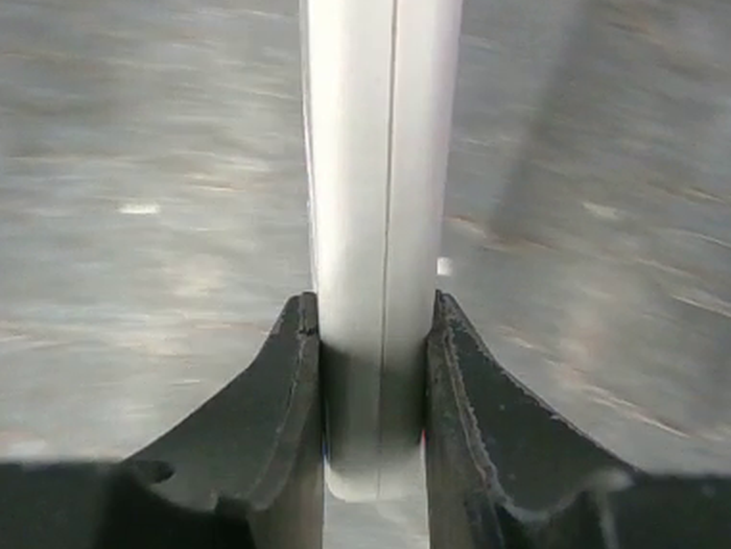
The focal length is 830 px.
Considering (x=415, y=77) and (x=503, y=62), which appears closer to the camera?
(x=415, y=77)

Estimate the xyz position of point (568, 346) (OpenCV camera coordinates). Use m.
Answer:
(0.064, 0.022, 0.260)

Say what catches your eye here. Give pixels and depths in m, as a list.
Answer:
- narrow white slab (384, 100): 0.091 m

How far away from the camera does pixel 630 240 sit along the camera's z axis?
0.828 ft

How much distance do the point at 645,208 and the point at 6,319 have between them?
215 mm

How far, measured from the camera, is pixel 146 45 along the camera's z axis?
269mm

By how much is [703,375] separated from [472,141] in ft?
0.331

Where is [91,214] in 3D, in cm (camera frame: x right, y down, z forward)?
(-9.2, -2.1, 28.0)

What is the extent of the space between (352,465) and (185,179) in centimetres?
16.7

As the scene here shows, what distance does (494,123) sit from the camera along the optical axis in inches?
10.02

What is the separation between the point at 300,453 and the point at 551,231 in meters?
0.189

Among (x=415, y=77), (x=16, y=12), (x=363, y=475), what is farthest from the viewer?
(x=16, y=12)

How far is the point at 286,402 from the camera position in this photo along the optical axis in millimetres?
95

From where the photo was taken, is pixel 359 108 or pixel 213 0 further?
pixel 213 0

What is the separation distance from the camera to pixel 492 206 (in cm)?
25.8

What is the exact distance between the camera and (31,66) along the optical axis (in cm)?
27.7

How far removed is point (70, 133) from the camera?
277 mm

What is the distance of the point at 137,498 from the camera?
0.128ft
